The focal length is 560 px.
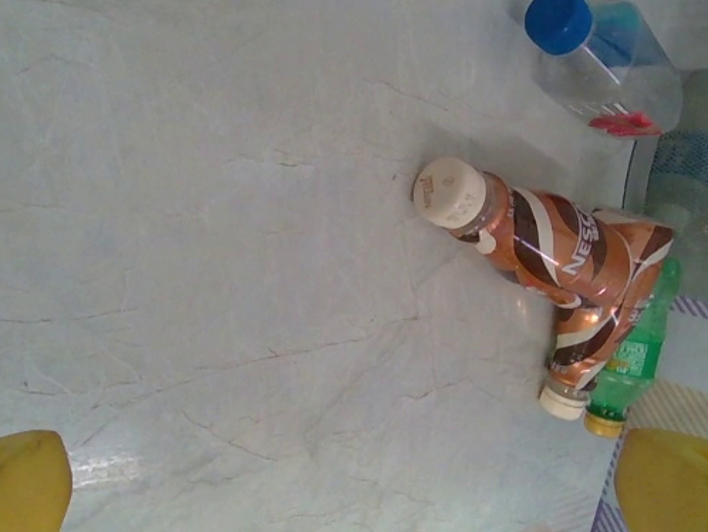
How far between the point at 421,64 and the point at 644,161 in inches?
12.46

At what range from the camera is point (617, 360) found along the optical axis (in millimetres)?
458

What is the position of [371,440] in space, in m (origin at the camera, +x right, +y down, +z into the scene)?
(0.009, 0.093, 0.302)

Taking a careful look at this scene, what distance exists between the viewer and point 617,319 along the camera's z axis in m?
0.407

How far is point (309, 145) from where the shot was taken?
22.4 cm

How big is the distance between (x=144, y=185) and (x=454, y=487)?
1.002ft

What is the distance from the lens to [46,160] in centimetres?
15.4

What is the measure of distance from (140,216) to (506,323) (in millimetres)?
278

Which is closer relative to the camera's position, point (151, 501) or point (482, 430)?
point (151, 501)

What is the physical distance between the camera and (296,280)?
235 millimetres

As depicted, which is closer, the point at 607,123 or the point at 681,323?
the point at 607,123

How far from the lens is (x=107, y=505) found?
0.194 m

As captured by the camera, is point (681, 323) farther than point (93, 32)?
Yes

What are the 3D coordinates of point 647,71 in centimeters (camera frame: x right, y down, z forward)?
(17.2, -11.4, 32.6)

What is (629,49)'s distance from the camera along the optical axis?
0.306 metres

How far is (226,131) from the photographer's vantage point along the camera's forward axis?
0.194m

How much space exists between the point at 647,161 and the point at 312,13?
38.7 centimetres

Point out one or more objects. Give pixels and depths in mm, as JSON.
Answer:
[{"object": "blue cap", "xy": [558, 20], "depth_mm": 284}]
